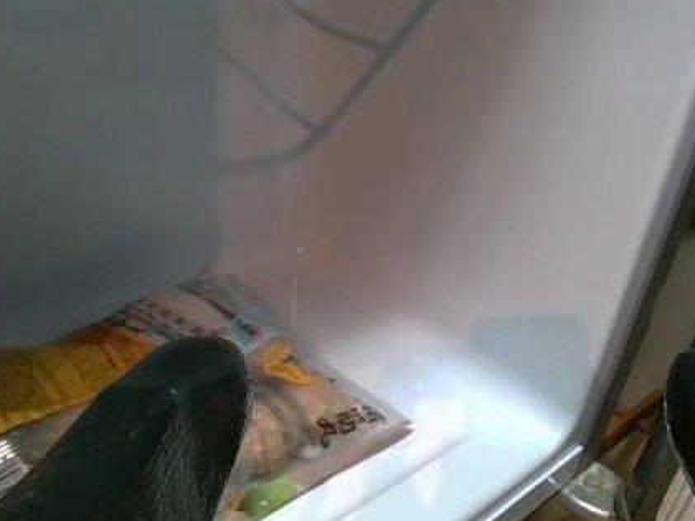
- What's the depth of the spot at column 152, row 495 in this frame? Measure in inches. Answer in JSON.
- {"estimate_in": 2.7}
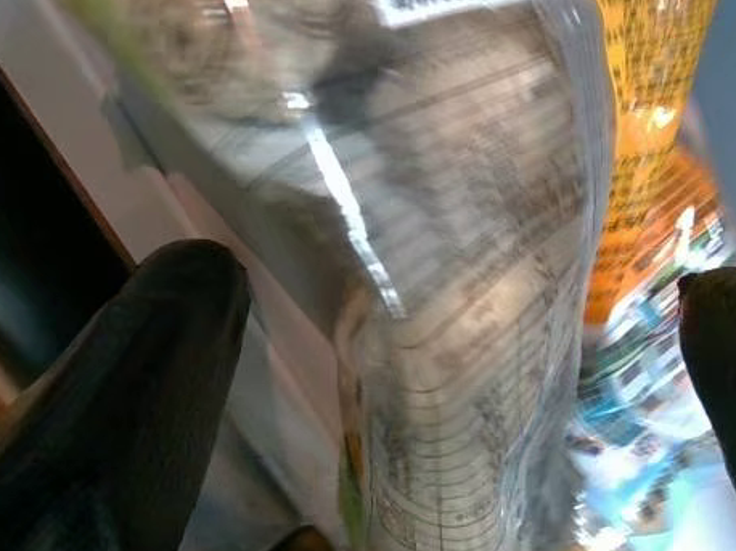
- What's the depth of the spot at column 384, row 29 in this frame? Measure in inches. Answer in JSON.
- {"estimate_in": 2.8}
